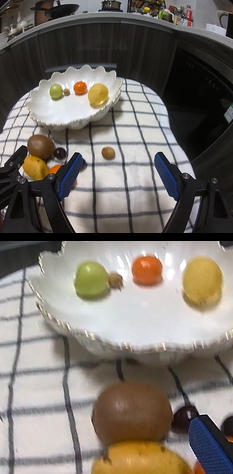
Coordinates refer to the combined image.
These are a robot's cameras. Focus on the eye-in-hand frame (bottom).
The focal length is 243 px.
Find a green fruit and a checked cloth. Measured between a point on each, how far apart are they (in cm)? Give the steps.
Green fruit: at (90, 279), depth ≈ 30.6 cm
Checked cloth: at (21, 379), depth ≈ 25.8 cm
Gap in the image plane ≈ 14.5 cm
Depth gap = 30.6 - 25.8 = 4.8 cm
Distance = √(gap in the image plane² + depth gap²) = √(14.5² + 4.8²) = 15.3 cm
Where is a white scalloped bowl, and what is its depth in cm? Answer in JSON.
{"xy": [154, 332], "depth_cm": 27.4}
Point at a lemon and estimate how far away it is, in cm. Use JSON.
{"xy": [202, 281], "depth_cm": 27.0}
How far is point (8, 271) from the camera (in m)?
0.836
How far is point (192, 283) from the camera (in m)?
0.274
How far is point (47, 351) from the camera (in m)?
0.284
